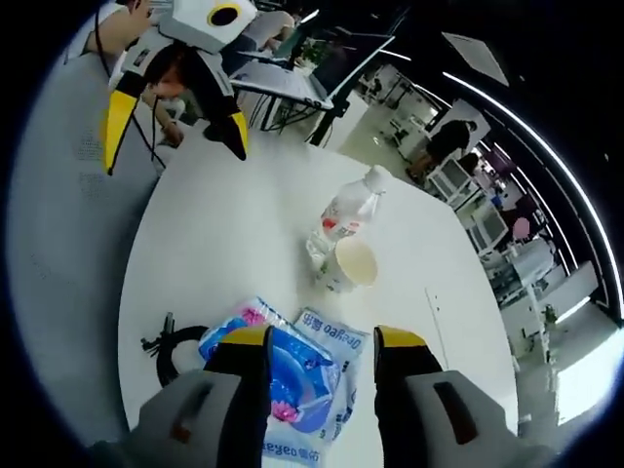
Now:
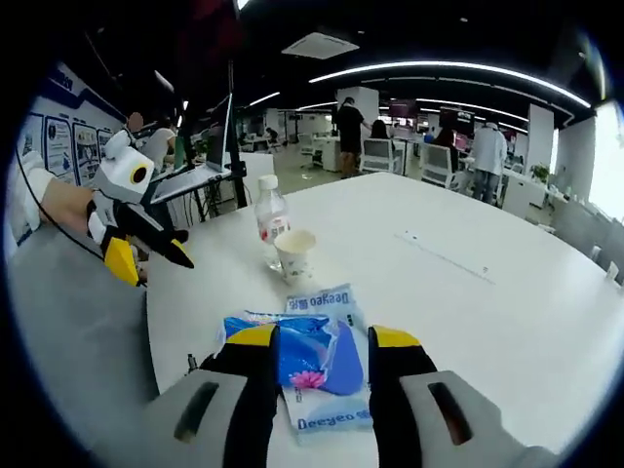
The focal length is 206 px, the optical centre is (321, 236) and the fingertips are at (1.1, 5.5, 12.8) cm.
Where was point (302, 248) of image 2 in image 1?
[359, 279]
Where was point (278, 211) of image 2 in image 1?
[363, 213]
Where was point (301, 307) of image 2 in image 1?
[313, 326]
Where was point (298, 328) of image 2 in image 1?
[300, 355]
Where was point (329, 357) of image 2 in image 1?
[312, 405]
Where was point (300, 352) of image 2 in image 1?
[288, 381]
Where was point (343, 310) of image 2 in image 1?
[346, 354]
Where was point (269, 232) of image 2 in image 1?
[337, 227]
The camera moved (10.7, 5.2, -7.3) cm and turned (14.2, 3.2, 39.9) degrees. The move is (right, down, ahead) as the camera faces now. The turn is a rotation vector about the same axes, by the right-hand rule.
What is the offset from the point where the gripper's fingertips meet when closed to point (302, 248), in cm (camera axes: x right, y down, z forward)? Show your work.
In image 1: (359, 279)
Lens distortion: small
With the camera's turn undone = (359, 279) rotated by (-14.2, -3.2, -39.9) degrees = (387, 297)
Shift in x = 387 - 302 = 85 px
Pixels from centre = 387 - 321 = 66 px
Depth = (focal length * move right - pixels from centre * move ahead) / shift = (206 * 10.7 - 66 * (-7.3)) / 85 = (2204.2 - (-481.8)) / 85 = 2686 / 85 = 31.6 cm
Right of the camera = (x - centre x) * depth / focal length = (302 - 321) * 31.6 / 206 = -2.9 cm
Down from the camera = (y - centre y) * depth / focal length = (248 - 236) * 31.6 / 206 = 1.8 cm
From the fingertips = (right, down, depth) - fingertips = (-2.9, 1.8, 31.6) - (1.1, 5.5, 12.8) = (-4.0, -3.7, 18.8) cm
Would the fingertips close on that exact spot? no
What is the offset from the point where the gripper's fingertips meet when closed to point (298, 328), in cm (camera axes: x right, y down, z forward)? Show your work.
In image 1: (300, 355)
Lens distortion: too large to triangulate
Estimated depth ~ 25.0 cm
Right of the camera ~ -3.0 cm
Down from the camera ~ 12.0 cm
From the fingertips = (right, down, depth) - fingertips = (-3.0, 12.0, 25.0) - (1.1, 5.5, 12.8) = (-4.1, 6.5, 12.2) cm
Would the fingertips close on that exact spot? no
